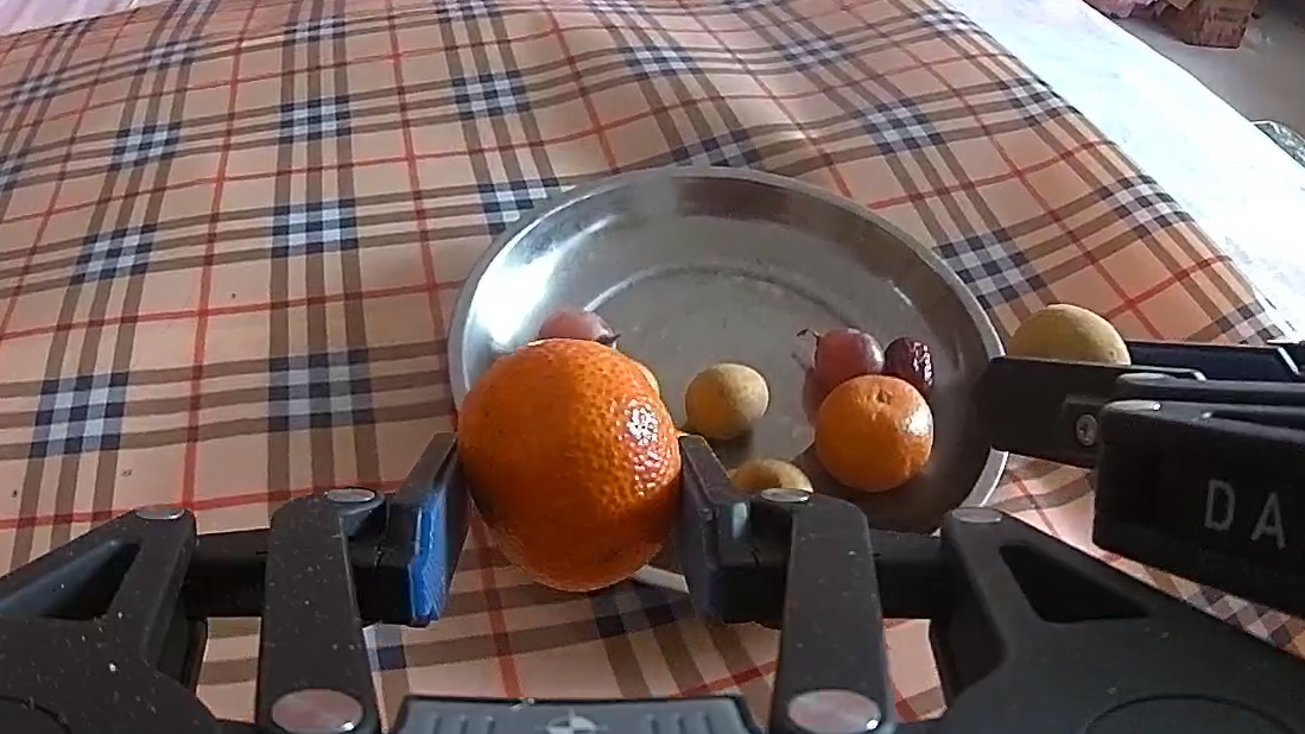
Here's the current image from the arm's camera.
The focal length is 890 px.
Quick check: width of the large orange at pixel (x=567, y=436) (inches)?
About 1.3 inches.
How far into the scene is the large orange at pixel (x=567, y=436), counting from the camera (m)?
About 0.126 meters.
